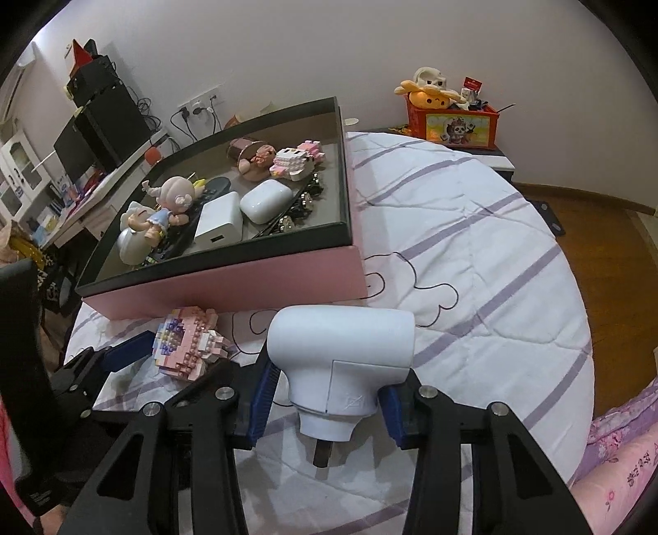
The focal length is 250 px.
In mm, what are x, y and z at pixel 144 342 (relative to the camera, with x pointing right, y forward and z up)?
(-145, 164, -49)

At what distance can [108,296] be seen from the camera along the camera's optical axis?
0.540 ft

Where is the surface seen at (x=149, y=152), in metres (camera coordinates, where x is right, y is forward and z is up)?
(-0.739, 0.777, 0.547)

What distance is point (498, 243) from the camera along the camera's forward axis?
14.6 cm

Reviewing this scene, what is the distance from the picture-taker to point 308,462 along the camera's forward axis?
0.106 m

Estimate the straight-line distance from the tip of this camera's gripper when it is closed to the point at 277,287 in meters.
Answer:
0.046

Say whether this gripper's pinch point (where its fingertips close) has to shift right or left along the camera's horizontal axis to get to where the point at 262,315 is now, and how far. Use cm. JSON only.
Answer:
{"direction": "left", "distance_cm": 4.2}

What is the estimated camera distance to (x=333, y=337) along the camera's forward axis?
8.5 cm

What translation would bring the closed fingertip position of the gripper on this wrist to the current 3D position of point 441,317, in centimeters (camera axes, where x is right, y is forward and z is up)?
(6.5, 0.2, 1.7)

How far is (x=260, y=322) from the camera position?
16.2cm

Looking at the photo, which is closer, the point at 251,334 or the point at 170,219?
the point at 251,334

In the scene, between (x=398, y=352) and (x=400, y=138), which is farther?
(x=400, y=138)

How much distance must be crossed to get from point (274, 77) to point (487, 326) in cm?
113.9

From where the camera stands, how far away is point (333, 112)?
25.2 cm

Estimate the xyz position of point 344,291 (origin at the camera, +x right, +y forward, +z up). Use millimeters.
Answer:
(11, 148, -5)

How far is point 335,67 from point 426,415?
3.681ft

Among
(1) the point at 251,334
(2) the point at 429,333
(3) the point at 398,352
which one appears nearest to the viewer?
(3) the point at 398,352

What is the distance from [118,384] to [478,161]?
0.409 meters

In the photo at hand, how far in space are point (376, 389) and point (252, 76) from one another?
118.3 centimetres

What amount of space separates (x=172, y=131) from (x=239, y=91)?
0.432 metres

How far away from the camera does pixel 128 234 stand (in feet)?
0.681

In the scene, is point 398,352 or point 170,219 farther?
point 170,219

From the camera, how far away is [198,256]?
127mm

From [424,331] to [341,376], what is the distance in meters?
0.067

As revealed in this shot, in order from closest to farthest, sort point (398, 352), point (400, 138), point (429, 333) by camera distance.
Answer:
1. point (398, 352)
2. point (429, 333)
3. point (400, 138)

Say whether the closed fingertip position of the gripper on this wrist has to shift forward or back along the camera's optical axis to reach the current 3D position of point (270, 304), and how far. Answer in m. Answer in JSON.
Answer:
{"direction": "forward", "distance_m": 0.032}

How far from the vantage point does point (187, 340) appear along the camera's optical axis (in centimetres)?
14.2
